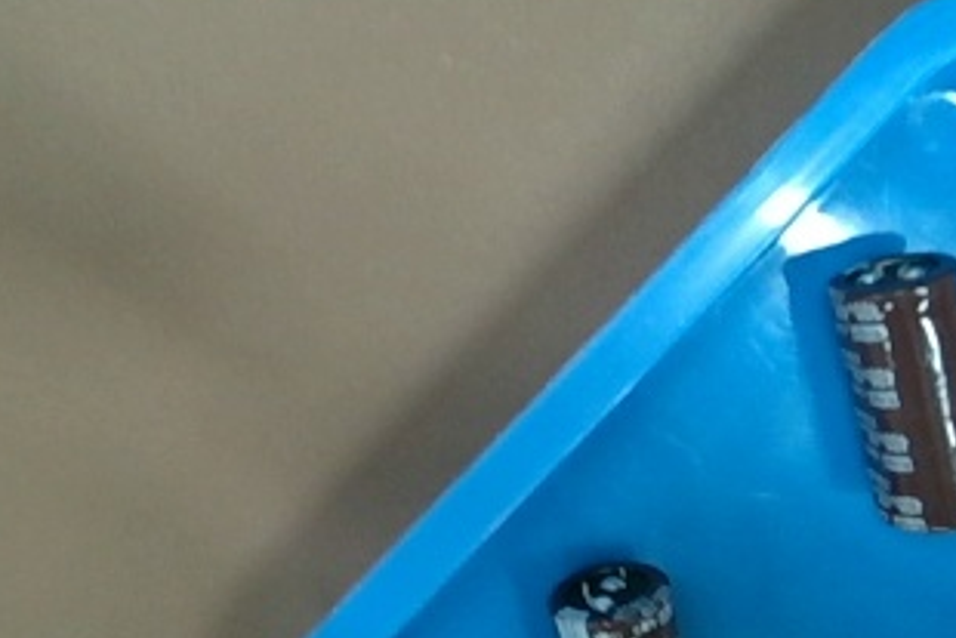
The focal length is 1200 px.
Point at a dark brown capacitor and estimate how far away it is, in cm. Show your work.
Position in the image: (898, 306)
Opposite edges: (890, 256), (946, 528)
Apparent size = √((946 − 890)² + (528 − 256)²) = 278 px
Physical size ≈ 6.5 cm
Distance = focal length × physical size ÷ apparent size = 1200 × 6.5 ÷ 278 = 28.1 cm
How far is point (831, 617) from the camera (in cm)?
31.3
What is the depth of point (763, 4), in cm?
28.0
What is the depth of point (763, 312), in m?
0.29
